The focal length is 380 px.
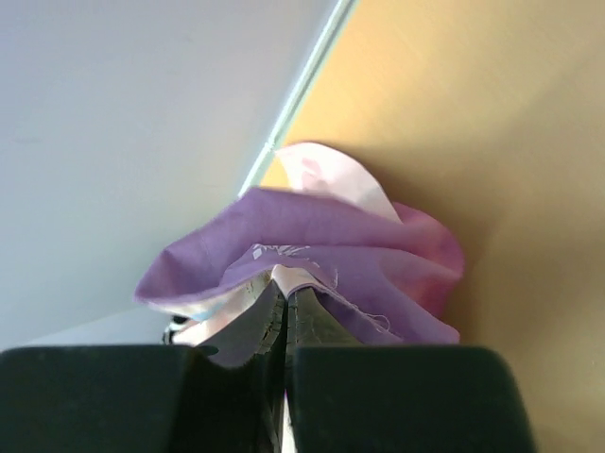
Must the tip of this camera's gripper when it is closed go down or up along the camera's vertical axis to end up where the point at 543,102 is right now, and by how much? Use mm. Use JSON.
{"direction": "up", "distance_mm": 116}

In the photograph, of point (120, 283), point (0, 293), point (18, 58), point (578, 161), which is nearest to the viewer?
point (578, 161)

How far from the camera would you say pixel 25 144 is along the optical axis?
1.390ft

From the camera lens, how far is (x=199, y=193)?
2.245 feet

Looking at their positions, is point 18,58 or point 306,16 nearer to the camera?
point 18,58

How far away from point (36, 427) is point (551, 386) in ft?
1.271

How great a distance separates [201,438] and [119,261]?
0.804m

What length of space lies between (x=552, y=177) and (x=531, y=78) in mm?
78

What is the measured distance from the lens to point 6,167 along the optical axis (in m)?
0.439

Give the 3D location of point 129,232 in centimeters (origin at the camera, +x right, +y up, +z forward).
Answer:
(-32.2, -0.6, 68.3)

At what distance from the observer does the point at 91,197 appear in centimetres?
55.6

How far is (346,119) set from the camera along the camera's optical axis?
0.454 meters

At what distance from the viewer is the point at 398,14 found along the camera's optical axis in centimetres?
36.8

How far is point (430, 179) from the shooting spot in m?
0.373

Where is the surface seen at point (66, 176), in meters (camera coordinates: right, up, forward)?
(-0.319, 0.070, 0.496)

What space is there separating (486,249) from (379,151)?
0.157 m

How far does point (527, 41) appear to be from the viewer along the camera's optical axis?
0.923ft

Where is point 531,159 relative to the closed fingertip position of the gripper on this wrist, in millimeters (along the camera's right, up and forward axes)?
(186, 74, 145)

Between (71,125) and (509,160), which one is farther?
(71,125)

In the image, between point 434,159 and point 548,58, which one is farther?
point 434,159

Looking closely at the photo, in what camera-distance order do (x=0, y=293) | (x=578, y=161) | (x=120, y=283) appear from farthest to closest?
1. (x=120, y=283)
2. (x=0, y=293)
3. (x=578, y=161)

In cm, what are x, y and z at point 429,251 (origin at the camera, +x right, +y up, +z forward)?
(11.4, -2.0, 34.1)

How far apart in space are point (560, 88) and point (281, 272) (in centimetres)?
26.5

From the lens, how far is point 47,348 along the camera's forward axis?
0.034m

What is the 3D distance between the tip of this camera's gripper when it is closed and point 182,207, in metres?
0.593

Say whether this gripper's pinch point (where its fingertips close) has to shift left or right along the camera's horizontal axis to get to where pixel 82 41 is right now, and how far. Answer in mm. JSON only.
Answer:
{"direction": "left", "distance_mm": 207}

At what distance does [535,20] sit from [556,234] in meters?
0.163
